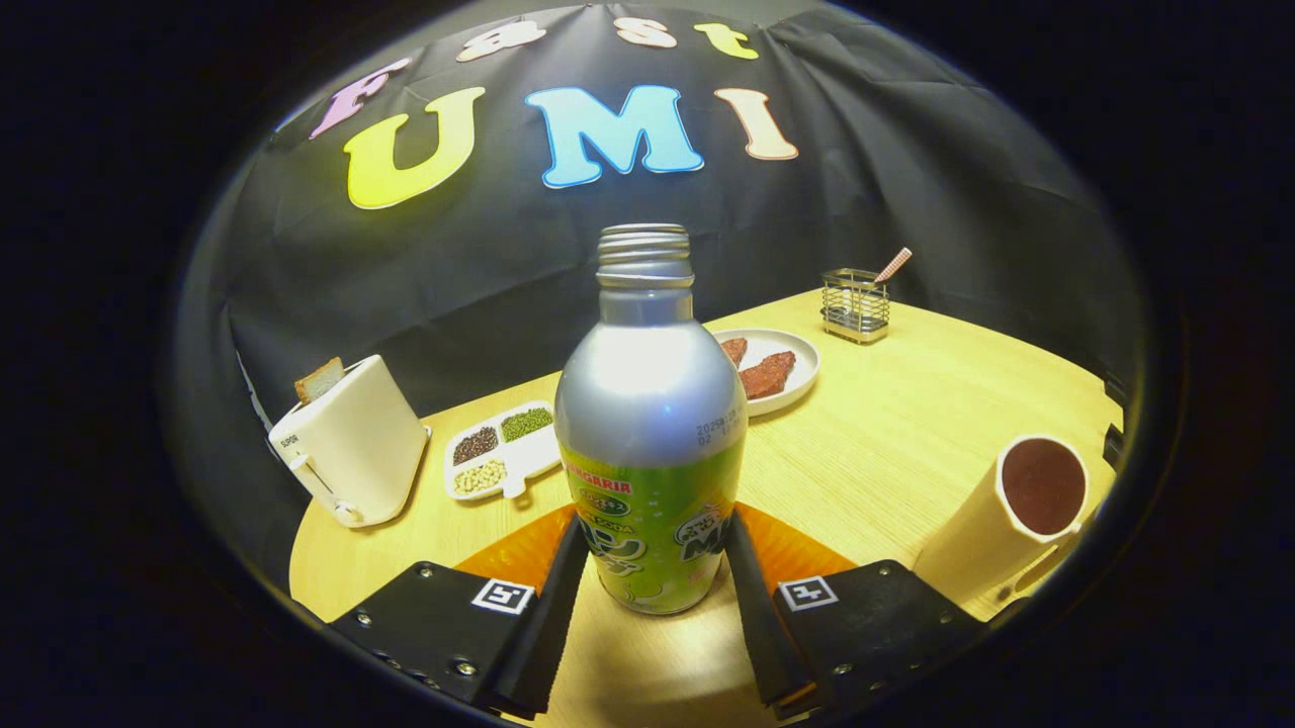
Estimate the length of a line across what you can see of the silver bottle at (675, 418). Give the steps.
Real size ≈ 5.7 cm
Endpoints: (555, 423), (748, 415)
Size in pixels = sqrt((748 - 555)^2 + (423 - 415)^2) = 193 px
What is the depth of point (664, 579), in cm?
11.1
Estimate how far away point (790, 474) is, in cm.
23.7
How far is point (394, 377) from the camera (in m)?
0.469
